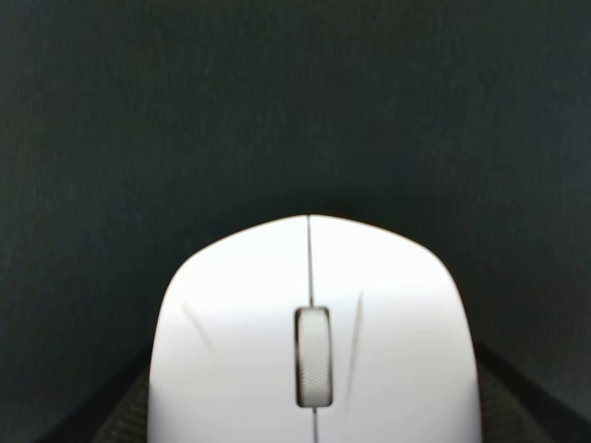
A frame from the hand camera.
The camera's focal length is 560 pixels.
How much distance separates the camera from point (468, 200)? (in cm) Digits only.
Answer: 11.5
Guess how far point (343, 274) is from the lens. (in cm) Digits only.
Answer: 9.9
Please tell me the depth of point (439, 386) as seen from the camera. (in cm) Digits only.
Answer: 9.5
How far does the camera sit from point (465, 200)? (in cm) Digits only.
Answer: 11.5
What is the depth value of point (63, 300)? (in cm) Digits only.
Answer: 11.2
